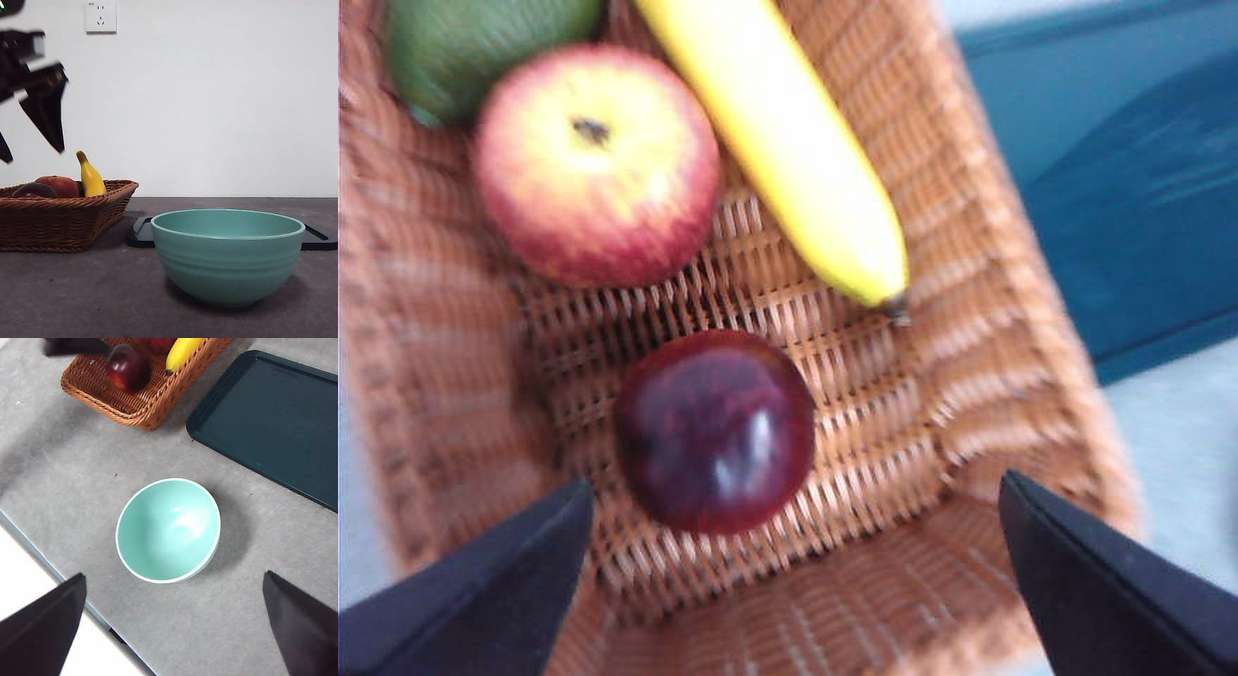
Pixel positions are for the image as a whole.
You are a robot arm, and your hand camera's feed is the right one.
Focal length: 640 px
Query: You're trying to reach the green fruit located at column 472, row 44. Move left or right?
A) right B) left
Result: B) left
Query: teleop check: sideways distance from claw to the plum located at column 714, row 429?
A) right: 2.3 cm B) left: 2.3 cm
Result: B) left: 2.3 cm
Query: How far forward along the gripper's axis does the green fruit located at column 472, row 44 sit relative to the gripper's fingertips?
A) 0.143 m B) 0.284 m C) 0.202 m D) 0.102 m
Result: D) 0.102 m
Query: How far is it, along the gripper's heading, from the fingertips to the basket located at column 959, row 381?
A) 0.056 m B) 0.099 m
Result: B) 0.099 m
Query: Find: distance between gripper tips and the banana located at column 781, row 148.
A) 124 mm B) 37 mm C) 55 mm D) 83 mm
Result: A) 124 mm
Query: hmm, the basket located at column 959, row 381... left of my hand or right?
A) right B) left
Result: A) right
